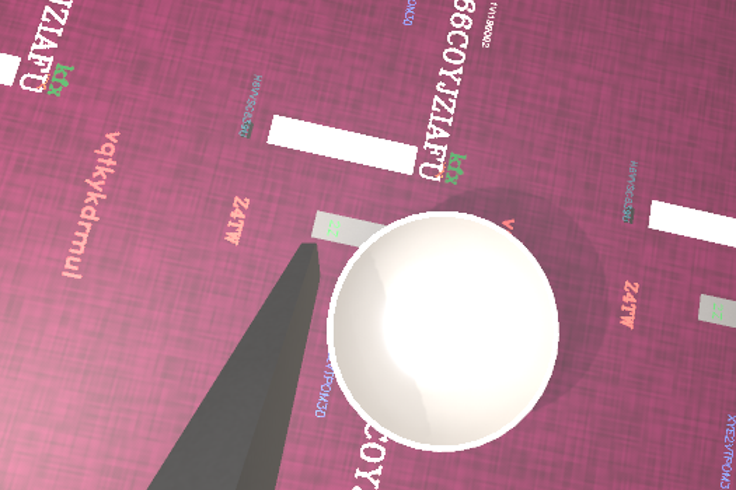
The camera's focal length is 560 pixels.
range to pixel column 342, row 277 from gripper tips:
21.2 centimeters.
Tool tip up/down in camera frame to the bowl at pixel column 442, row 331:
Down.
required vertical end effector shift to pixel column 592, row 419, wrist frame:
22.5 centimeters down.
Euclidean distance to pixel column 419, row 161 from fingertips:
24.9 centimeters.
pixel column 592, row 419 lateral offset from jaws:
8.1 centimeters right.
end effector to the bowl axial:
16.3 centimeters.
